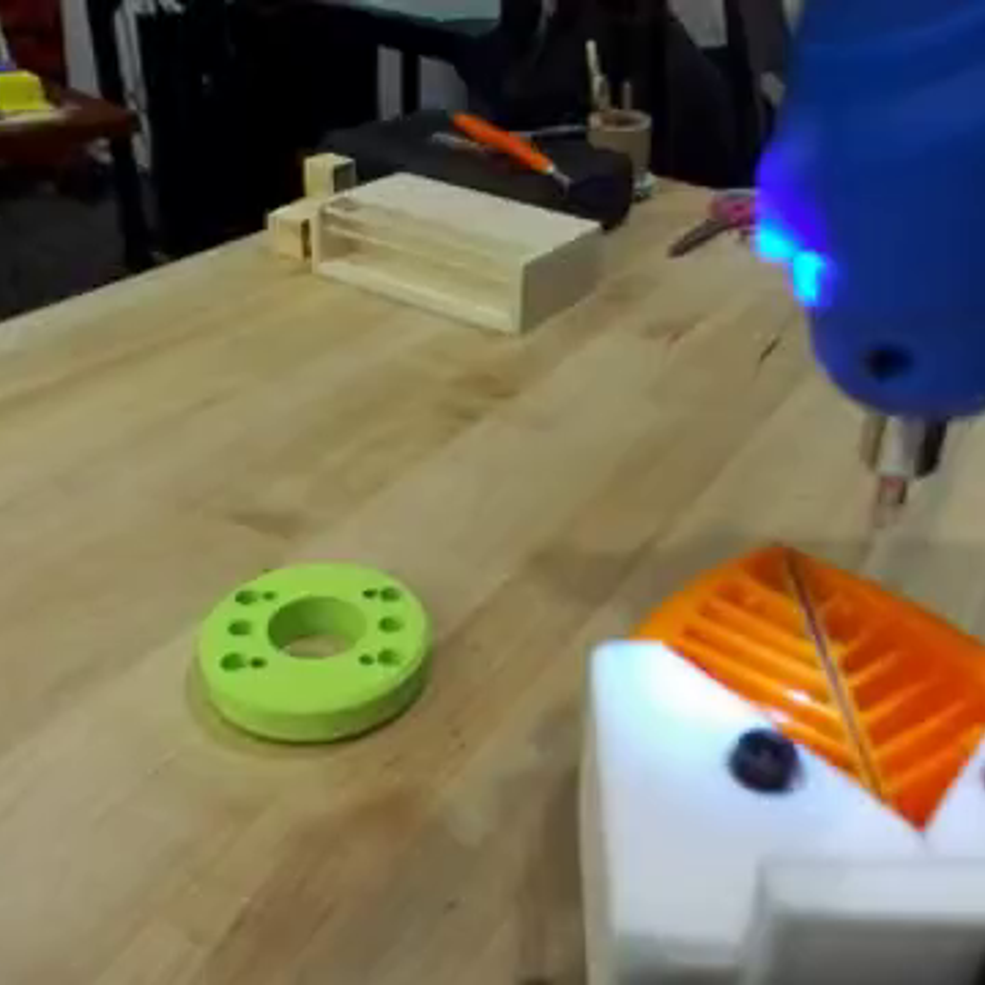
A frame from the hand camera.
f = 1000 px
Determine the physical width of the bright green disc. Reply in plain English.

It's about 0.085m across.

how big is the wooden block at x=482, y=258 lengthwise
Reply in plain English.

Around 0.210m long.

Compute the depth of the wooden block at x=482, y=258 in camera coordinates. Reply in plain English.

Somewhere near 0.671m.

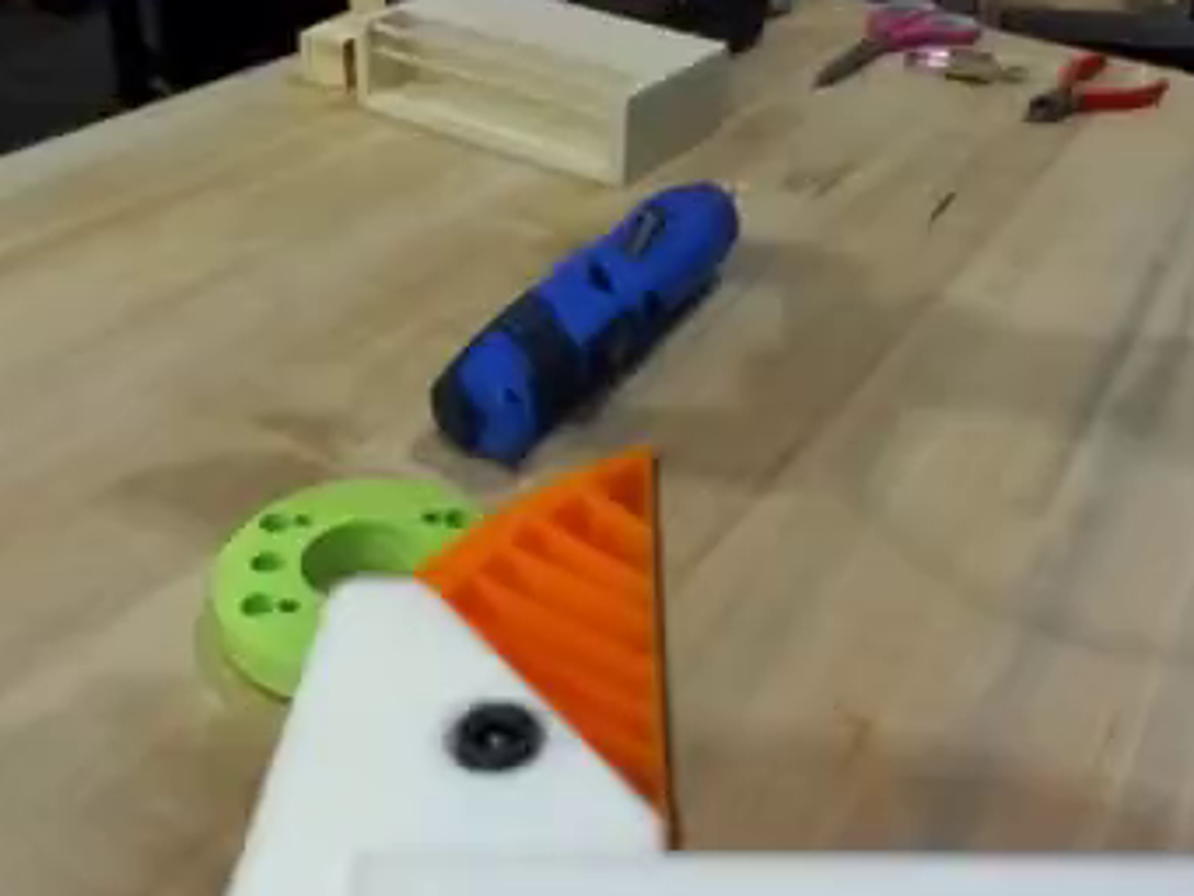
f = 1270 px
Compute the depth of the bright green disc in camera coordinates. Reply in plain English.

Somewhere near 0.402m.

